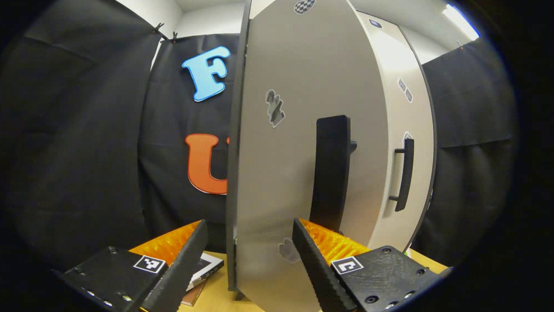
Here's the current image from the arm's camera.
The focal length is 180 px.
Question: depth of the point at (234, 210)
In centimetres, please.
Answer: 31.9 centimetres

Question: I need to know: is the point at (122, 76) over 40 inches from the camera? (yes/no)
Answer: no

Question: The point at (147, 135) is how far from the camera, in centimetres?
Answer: 66.9 centimetres

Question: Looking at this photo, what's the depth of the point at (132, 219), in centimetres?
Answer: 56.5 centimetres

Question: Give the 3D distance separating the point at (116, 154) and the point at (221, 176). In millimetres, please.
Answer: 506 millimetres

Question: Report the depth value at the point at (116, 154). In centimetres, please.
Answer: 51.4 centimetres

